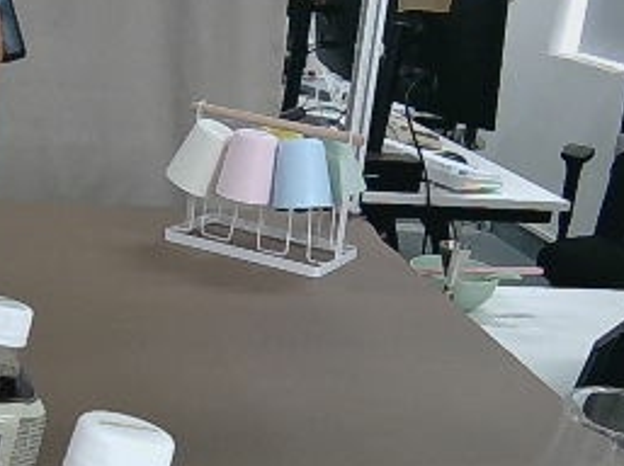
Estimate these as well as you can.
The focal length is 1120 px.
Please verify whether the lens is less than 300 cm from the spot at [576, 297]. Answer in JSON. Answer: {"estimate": true}
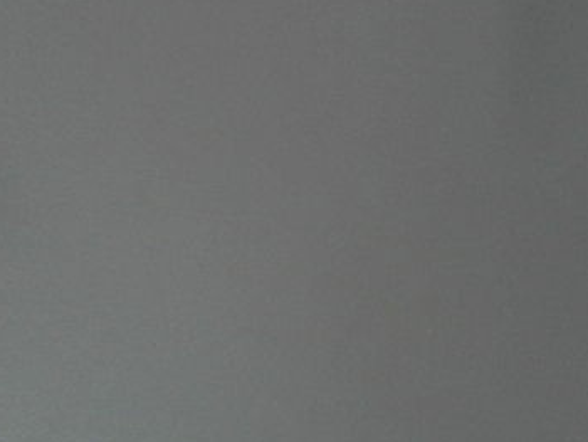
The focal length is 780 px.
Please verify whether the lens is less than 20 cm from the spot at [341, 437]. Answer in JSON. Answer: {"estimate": false}
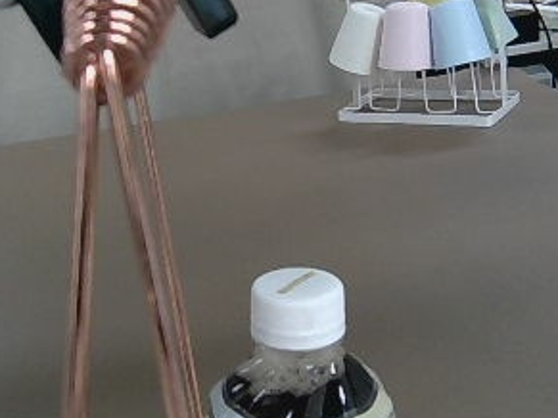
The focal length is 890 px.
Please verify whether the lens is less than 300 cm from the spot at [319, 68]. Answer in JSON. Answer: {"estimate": true}
